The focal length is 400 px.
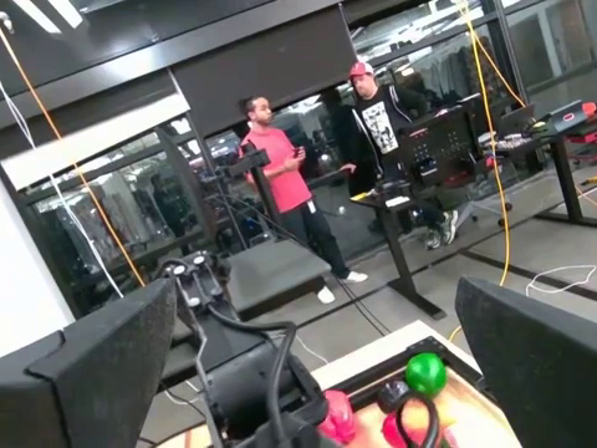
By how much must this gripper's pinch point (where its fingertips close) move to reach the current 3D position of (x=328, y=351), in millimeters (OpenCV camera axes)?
(191, 814, 2529)

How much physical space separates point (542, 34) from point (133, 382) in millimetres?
5246

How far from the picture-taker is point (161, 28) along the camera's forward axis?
329.6 centimetres

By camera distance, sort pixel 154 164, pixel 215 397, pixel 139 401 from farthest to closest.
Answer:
pixel 154 164 > pixel 215 397 > pixel 139 401

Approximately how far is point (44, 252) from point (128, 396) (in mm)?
3932

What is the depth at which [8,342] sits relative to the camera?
2716 mm

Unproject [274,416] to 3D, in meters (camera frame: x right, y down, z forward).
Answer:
(-0.017, 0.133, 0.277)

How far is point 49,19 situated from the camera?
290.5 cm

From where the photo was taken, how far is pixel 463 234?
364.4cm

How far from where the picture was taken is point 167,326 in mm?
98

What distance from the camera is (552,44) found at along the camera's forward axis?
424.6cm

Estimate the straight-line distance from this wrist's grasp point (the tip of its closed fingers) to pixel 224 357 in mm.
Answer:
245

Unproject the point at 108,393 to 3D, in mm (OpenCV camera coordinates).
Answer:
(-34, 31, 71)

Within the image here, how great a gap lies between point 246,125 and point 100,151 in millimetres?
1283

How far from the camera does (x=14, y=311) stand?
2.867m

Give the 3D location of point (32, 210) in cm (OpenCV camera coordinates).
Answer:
(-227.1, -11.2, 333.6)

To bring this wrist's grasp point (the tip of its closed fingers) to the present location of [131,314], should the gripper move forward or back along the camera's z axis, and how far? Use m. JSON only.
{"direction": "back", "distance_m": 0.030}

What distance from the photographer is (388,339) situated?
3.002 ft

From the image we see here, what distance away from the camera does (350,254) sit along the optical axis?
13.020ft

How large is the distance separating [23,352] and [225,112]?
361.4 cm

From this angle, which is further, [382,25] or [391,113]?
[382,25]

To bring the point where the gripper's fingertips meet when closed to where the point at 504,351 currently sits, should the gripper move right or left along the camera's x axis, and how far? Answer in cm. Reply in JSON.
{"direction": "right", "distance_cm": 3.8}

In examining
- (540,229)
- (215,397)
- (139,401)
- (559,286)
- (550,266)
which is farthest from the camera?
(540,229)

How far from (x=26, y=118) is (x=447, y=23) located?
12.781 feet

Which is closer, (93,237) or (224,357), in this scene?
(224,357)

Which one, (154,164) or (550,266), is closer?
(550,266)

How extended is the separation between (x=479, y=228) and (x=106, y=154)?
334.4 centimetres
